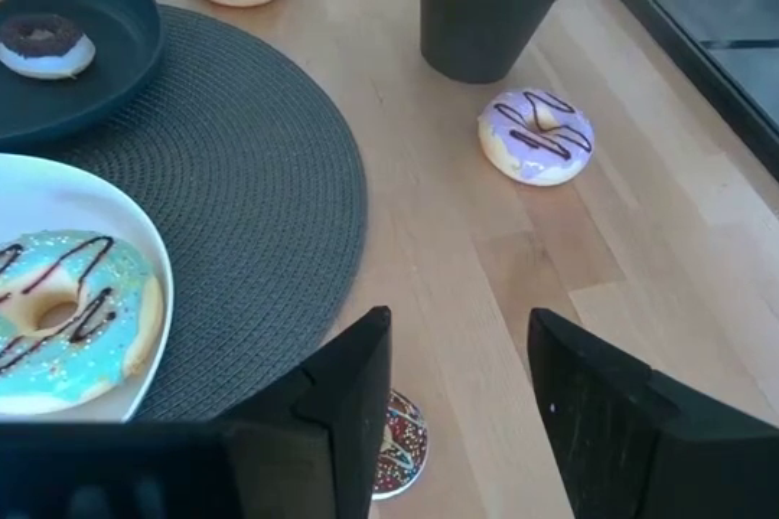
Measuring distance in pixels from the image's bottom edge, which of the small chocolate-topped donut near (43,48) or the tiny sprinkled donut near (35,368) is farther?
A. the small chocolate-topped donut
B. the tiny sprinkled donut
A.

Which side of the tiny sprinkled donut near (35,368) is its near side to the gripper, right or left, as the camera sees it?
A. left
B. right
B.

